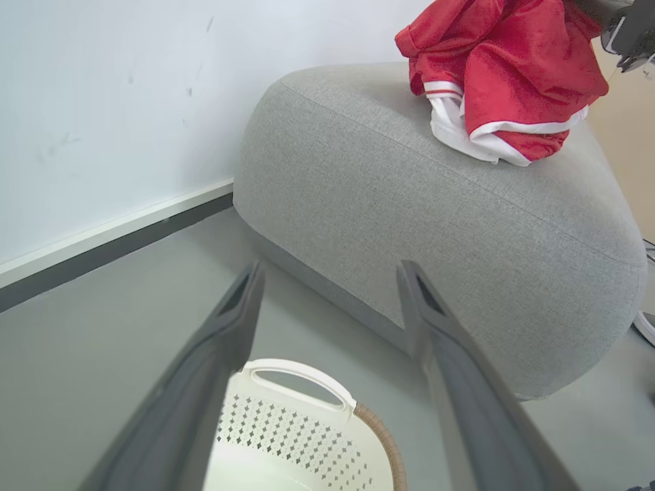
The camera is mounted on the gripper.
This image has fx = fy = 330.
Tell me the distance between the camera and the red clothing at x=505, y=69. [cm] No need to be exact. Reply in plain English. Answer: The range from the camera to the red clothing at x=505, y=69 is 38 centimetres.
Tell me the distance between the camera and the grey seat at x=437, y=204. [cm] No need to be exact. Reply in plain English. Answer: The range from the camera to the grey seat at x=437, y=204 is 39 centimetres.
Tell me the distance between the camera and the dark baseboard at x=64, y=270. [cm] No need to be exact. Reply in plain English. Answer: The range from the camera to the dark baseboard at x=64, y=270 is 45 centimetres.
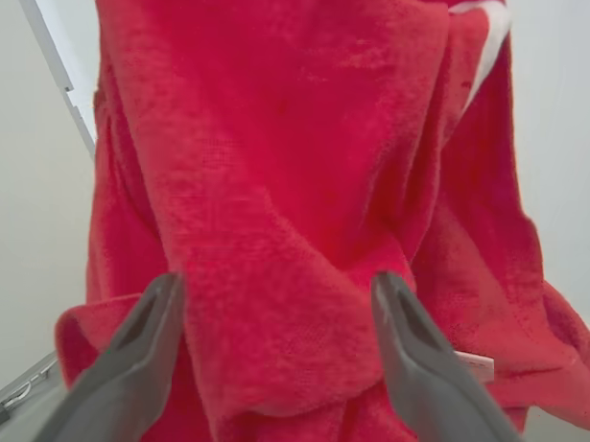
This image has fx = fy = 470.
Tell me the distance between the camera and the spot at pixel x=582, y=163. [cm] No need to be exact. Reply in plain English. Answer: The range from the camera to the spot at pixel x=582, y=163 is 53 centimetres.
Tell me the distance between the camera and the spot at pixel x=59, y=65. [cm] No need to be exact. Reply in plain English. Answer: The range from the camera to the spot at pixel x=59, y=65 is 86 centimetres.
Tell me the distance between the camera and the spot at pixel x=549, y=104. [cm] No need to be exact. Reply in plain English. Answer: The range from the camera to the spot at pixel x=549, y=104 is 52 centimetres.
